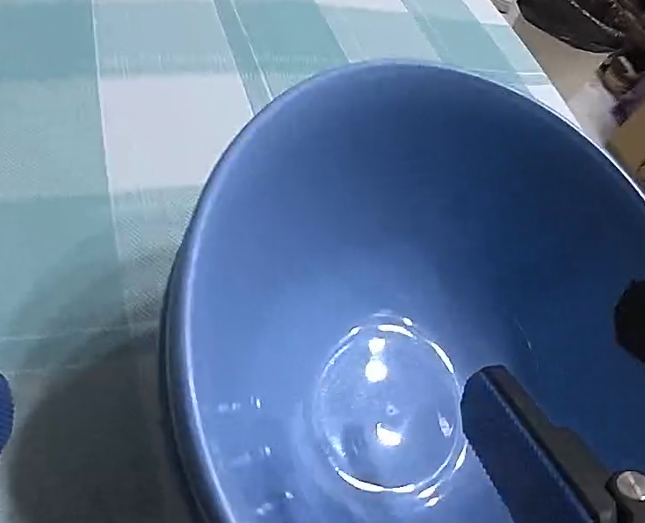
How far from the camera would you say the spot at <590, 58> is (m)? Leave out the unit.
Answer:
0.999
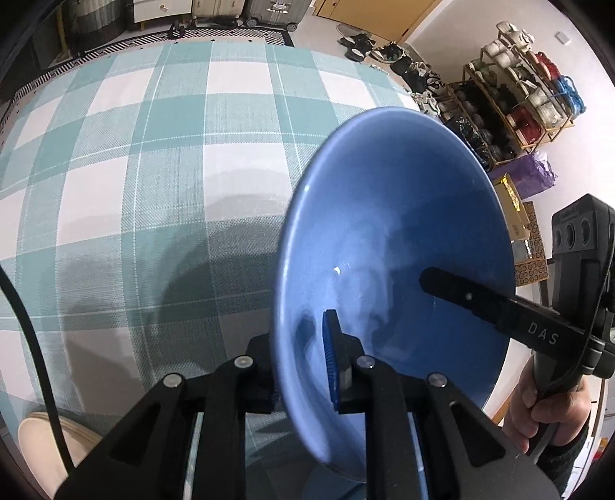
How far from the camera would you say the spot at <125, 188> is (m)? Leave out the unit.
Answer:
0.148
